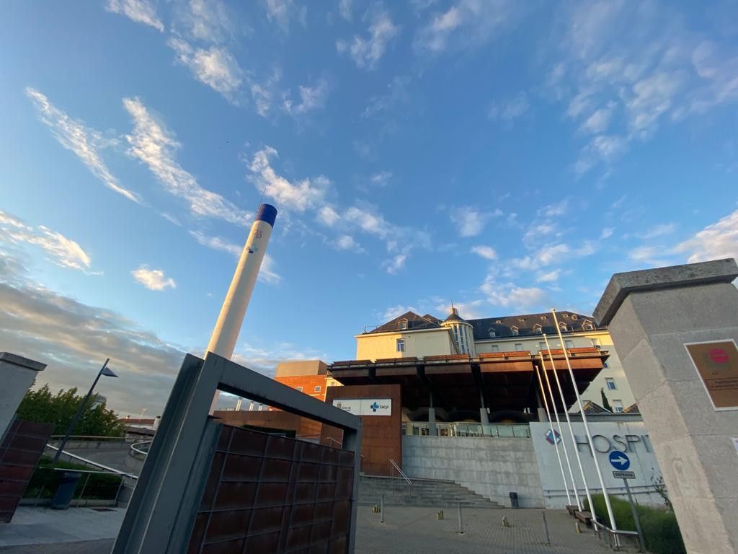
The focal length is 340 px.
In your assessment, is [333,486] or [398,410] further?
[398,410]

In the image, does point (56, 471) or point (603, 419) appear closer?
point (56, 471)

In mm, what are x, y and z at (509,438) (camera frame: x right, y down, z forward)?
(9606, 10981, 22844)

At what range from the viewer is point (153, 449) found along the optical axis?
303 cm

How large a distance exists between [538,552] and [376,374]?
816 inches

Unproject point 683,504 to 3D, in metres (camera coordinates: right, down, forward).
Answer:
(3.74, 2.71, 3.99)

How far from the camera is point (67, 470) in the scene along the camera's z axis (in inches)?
444

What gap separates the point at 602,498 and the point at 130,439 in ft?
117

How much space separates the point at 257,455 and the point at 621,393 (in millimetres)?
56435

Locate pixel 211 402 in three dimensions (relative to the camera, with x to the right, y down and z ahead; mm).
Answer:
(-1572, 1249, 3346)

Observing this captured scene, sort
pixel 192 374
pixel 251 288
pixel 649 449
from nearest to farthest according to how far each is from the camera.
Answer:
pixel 192 374
pixel 649 449
pixel 251 288

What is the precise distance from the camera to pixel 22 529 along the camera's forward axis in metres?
7.38

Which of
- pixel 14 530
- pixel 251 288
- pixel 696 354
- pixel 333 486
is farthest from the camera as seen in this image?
pixel 251 288

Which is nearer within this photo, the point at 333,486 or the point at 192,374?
the point at 192,374

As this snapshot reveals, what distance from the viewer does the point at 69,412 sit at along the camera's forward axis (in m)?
38.1

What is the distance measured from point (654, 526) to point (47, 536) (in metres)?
14.6

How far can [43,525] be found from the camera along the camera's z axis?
809 cm

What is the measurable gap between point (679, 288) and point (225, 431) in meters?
5.90

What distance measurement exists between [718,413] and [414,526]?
1183 centimetres

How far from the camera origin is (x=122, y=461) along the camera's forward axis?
21.9m

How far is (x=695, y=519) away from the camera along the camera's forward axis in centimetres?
382

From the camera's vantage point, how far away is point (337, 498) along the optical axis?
5340 millimetres

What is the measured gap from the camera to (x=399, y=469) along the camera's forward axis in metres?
23.1
